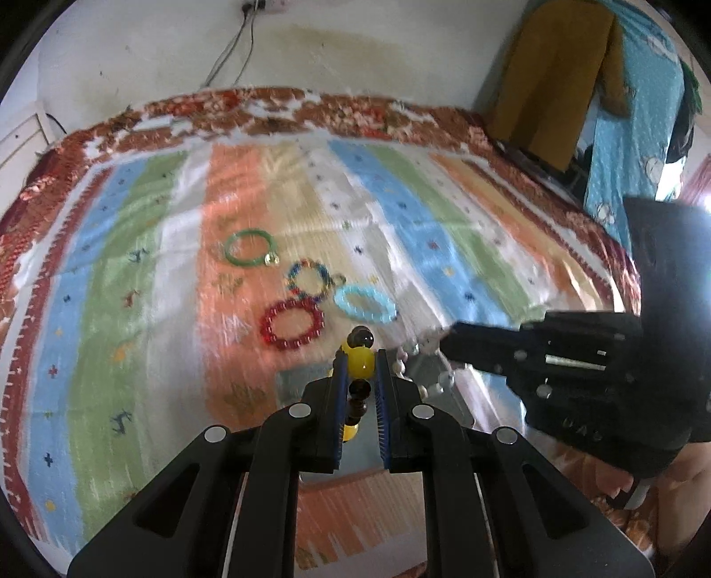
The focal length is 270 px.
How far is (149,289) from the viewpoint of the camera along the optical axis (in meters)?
0.277

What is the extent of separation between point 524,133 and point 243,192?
1.189 meters

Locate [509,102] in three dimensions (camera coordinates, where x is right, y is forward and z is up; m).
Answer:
(0.674, 0.877, 0.865)

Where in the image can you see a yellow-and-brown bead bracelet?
[359,361]

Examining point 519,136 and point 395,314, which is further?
point 519,136

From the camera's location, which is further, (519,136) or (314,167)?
(519,136)

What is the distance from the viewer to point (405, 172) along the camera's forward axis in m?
0.653

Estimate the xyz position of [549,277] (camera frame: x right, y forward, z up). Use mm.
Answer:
(422, 505, 37)

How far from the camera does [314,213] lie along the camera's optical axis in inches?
17.44

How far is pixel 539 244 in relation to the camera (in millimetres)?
592

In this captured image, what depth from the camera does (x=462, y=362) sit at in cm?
14.2

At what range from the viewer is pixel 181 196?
1.346ft

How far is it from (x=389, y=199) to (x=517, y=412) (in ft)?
1.456

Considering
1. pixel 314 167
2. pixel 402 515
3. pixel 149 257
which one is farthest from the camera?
pixel 314 167

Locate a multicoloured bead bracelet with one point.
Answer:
(310, 279)

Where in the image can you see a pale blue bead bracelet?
(365, 303)

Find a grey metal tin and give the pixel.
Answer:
(295, 382)

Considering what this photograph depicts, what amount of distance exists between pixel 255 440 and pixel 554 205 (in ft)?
3.718

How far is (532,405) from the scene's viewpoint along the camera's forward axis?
0.294 ft

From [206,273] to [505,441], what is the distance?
360 millimetres

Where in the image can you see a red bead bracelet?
(292, 324)

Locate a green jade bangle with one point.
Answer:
[250,248]

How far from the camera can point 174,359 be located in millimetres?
233
